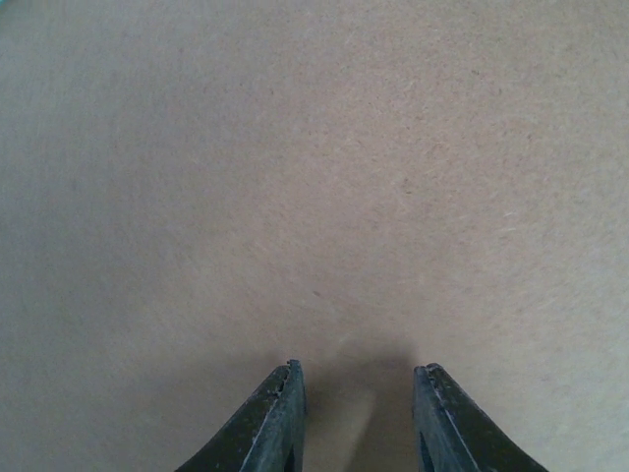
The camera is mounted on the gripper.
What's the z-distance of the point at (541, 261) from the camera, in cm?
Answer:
I'd say 10.8 centimeters.
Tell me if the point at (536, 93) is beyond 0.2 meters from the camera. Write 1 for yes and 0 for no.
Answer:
0
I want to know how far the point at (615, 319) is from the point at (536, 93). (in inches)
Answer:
Roughly 2.6 inches.
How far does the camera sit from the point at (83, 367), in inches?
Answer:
4.7 inches from the camera.
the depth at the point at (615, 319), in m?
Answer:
Depth: 0.103 meters.
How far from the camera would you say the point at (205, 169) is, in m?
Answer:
Looks like 0.126 meters.
